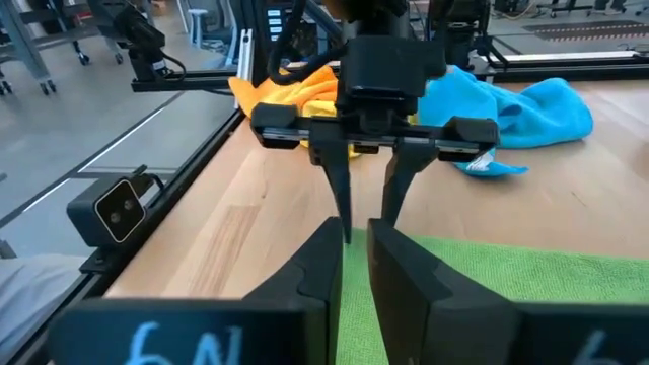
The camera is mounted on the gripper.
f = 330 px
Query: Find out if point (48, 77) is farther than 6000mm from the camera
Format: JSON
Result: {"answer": false}
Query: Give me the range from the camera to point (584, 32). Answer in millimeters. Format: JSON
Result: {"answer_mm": 3977}
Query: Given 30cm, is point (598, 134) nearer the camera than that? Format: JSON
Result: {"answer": false}
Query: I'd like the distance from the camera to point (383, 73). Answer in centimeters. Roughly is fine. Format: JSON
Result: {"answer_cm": 21}
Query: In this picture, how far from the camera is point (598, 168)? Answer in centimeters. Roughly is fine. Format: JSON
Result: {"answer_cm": 35}
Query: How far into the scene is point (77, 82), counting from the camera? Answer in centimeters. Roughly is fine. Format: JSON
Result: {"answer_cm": 364}
